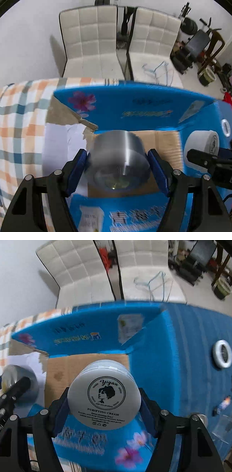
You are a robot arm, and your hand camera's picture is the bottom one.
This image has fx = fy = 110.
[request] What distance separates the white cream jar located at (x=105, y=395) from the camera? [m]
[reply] approximately 0.092 m
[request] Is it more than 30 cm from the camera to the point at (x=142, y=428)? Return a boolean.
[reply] false
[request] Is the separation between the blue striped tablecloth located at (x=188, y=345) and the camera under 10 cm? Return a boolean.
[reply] false
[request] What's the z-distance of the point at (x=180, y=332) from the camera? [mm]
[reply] approximately 238 mm
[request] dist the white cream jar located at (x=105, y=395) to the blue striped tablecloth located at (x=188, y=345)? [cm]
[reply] approximately 23.6 cm
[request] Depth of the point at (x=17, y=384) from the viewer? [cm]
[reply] approximately 9.8 cm
